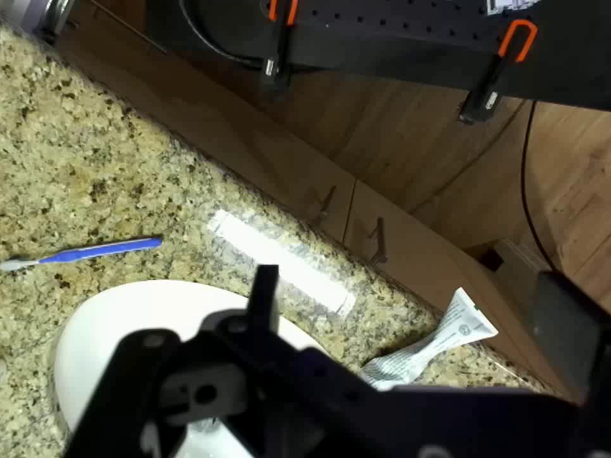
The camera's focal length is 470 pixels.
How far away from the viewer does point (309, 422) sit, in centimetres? ~8.7 cm.
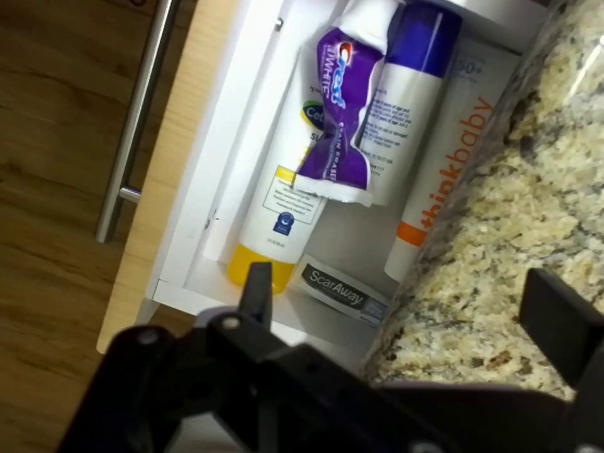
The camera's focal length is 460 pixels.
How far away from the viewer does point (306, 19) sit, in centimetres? ~27.0 cm.
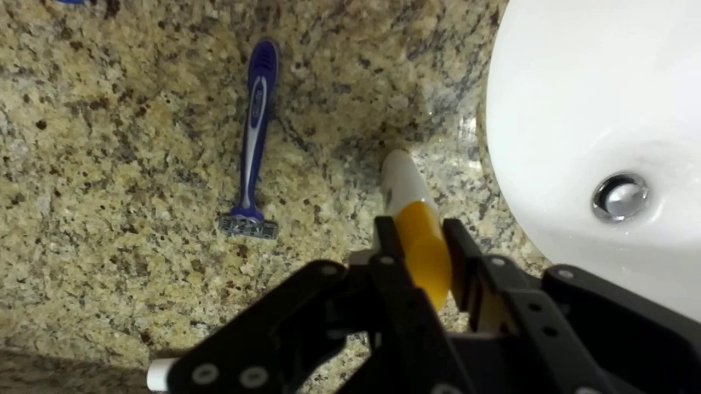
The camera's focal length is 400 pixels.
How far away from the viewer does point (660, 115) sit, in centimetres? ~36.1 cm.
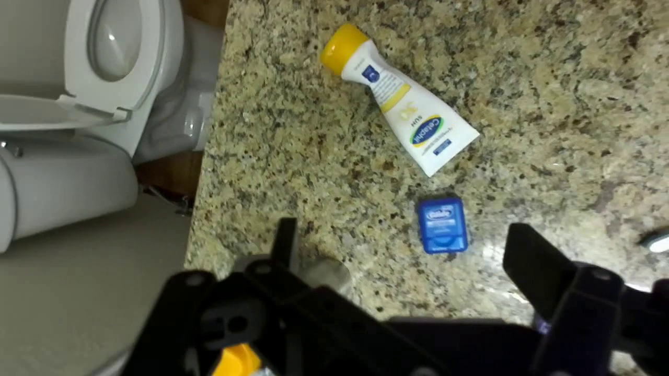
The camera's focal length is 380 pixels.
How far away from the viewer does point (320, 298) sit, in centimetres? ~9.4 cm.
